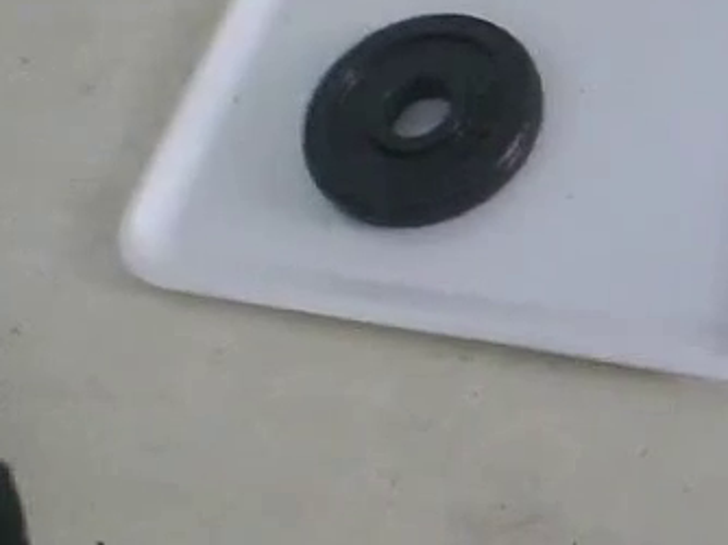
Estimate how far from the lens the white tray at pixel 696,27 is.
Maybe 0.392 m.

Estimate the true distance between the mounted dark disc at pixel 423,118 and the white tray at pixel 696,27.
Roughly 0.105 m in a straight line.

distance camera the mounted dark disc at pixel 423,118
About 0.404 m.

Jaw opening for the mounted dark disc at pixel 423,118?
About 0.090 m.

